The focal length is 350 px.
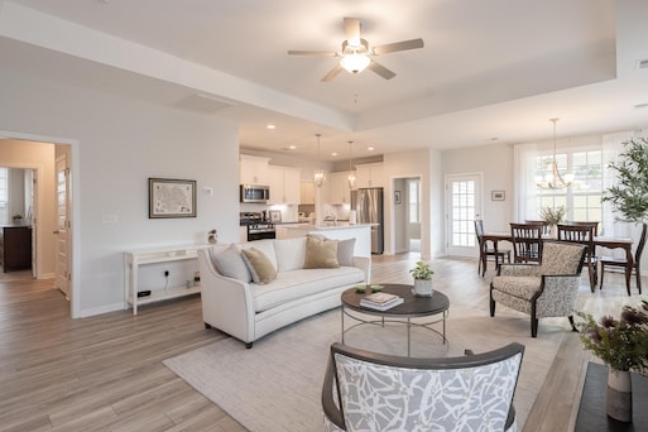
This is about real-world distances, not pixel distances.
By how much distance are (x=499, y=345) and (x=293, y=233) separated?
12.3 feet

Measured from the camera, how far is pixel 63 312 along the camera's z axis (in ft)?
14.1

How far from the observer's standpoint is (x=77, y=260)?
4.15 metres

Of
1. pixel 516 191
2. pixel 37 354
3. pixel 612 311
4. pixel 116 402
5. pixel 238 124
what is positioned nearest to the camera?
pixel 116 402

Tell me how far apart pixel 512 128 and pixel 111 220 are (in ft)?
20.7

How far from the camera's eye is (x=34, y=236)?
632 cm

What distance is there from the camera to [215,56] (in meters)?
3.87

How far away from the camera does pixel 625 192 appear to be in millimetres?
3910

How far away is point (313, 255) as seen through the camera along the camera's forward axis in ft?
14.4

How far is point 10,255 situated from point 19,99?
4.68 meters

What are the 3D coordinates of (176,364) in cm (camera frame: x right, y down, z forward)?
(-117, 117, 288)

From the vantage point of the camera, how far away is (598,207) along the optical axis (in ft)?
21.2

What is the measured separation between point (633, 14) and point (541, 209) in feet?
16.9

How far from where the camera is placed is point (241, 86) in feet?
14.9

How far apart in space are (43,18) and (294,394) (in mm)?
3726

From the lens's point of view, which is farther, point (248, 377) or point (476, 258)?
point (476, 258)

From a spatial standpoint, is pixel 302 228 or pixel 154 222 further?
pixel 302 228

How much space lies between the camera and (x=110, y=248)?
4398 millimetres

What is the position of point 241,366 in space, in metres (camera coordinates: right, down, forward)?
(-0.63, 1.17, 2.80)

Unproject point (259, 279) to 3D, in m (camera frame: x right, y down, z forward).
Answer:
(-0.64, 0.63, 3.57)

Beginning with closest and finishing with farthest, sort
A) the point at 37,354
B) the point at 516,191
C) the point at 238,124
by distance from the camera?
the point at 37,354
the point at 238,124
the point at 516,191

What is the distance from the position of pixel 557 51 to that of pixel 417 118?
205cm

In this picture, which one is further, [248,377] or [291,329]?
[291,329]
